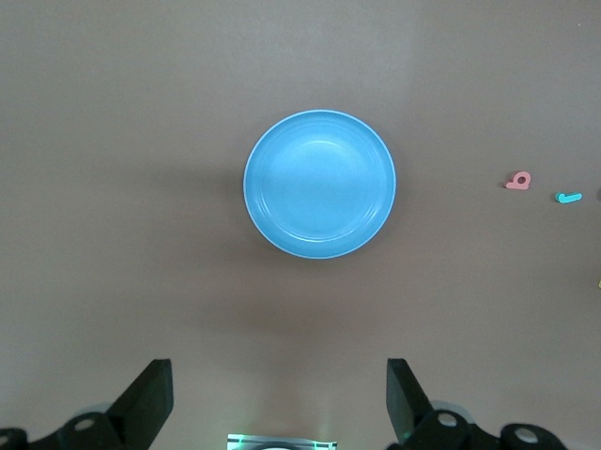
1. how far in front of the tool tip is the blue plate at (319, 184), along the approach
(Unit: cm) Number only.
33.5
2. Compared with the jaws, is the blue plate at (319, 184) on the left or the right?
right
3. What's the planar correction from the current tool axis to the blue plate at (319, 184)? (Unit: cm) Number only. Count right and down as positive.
(3.2, -9.4)
